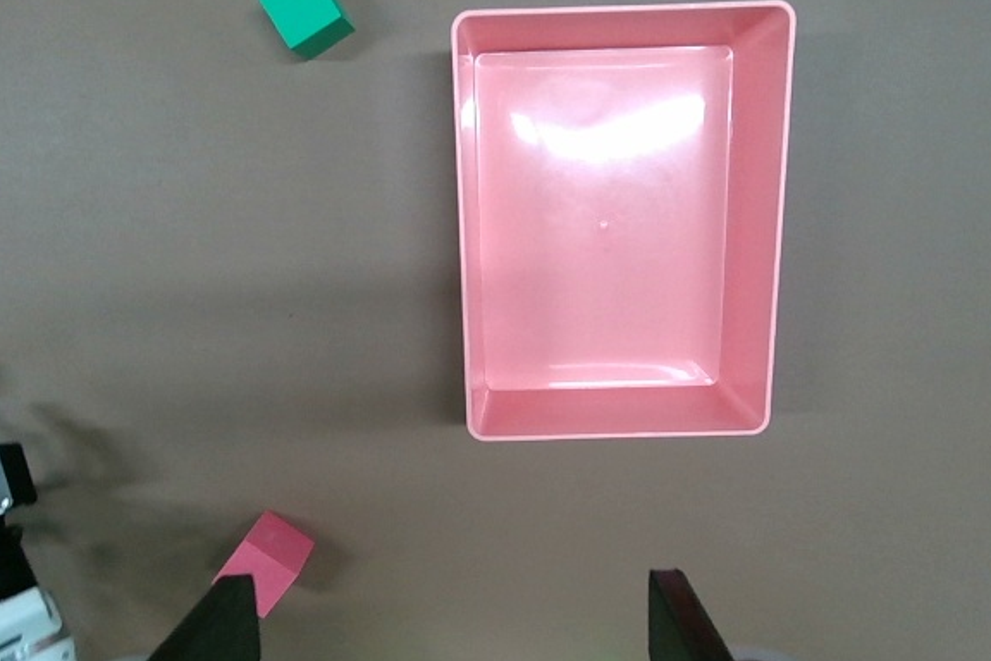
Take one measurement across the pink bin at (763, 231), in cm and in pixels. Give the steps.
Physical span ≈ 32.4 cm
Edges: (622, 8), (633, 436)
Span in pixels = √((633 − 622)² + (436 − 8)²) = 428 px
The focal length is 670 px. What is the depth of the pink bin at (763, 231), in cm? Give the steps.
Distance from the camera = focal length × physical span ÷ span in pixels = 670 × 32.4 ÷ 428 = 50.7 cm
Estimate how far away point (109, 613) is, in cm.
69.7
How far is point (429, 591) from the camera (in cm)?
68.3
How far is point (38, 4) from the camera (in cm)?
55.4
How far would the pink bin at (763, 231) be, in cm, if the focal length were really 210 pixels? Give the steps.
Distance from the camera = focal length × physical span ÷ span in pixels = 210 × 32.4 ÷ 428 = 15.9 cm
